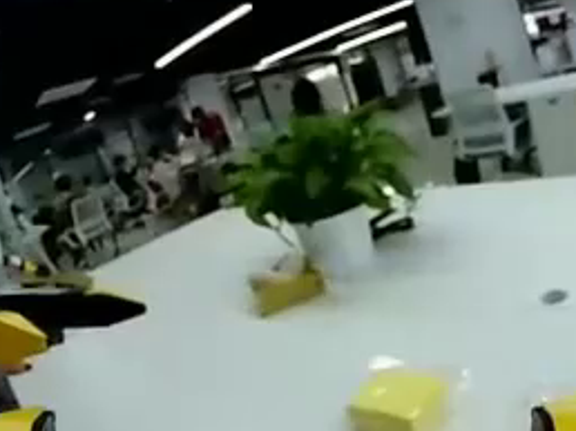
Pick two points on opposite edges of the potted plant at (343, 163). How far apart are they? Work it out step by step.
True size ≈ 26.5 cm
Opposite edges: (295, 227), (376, 120)
Apparent size = √((376 - 295)² + (227 - 120)²) = 134 px
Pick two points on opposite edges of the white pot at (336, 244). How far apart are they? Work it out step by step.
True size ≈ 13.3 cm
Opposite edges: (308, 257), (372, 237)
Apparent size = √((372 - 308)² + (257 - 237)²) = 67 px
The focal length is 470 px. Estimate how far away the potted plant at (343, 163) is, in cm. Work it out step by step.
Distance = focal length · true size / apparent size = 470 · 26.5 / 134 = 92.9 cm
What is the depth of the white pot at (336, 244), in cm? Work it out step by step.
Distance = focal length · true size / apparent size = 470 · 13.3 / 67 = 93.3 cm
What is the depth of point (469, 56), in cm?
533.4
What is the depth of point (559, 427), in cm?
7.9
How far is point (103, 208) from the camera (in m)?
5.841
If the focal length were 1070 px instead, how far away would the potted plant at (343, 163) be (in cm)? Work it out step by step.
Distance = focal length · true size / apparent size = 1070 · 26.5 / 134 = 211.6 cm
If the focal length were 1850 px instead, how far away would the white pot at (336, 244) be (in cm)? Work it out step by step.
Distance = focal length · true size / apparent size = 1850 · 13.3 / 67 = 367.2 cm
